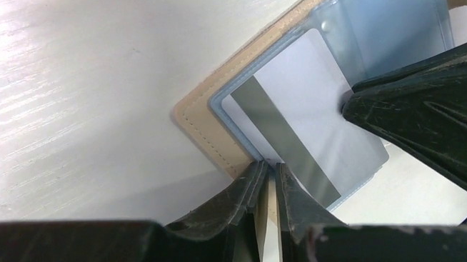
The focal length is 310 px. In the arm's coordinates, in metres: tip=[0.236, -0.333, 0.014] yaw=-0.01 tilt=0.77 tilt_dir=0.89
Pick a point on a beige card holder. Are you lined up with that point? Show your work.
Beige card holder: at (201, 125)
Where the gripper would land if it went straight down: (266, 165)
Error right in the picture ≈ -0.031 m
Error up in the picture ≈ 0.025 m
Picture right, in the arm's axes = (cos(yaw), sin(yaw)) = (cos(-0.01), sin(-0.01)) = (1.000, -0.010)
Picture up, in the arm's axes = (-sin(yaw), cos(yaw)) = (0.010, 1.000)
Move = error right × picture right + error up × picture up = -0.031 × (1.000, -0.010) + 0.025 × (0.010, 1.000) = (-0.031, 0.025) m
Target = tip + move = (0.236, -0.333) + (-0.031, 0.025) = (0.205, -0.308) m
Distance to move = √((-0.031)² + 0.025²) = 0.040 m
Lined up (within 0.02 m)? 0.040 ≥ 0.02, so no
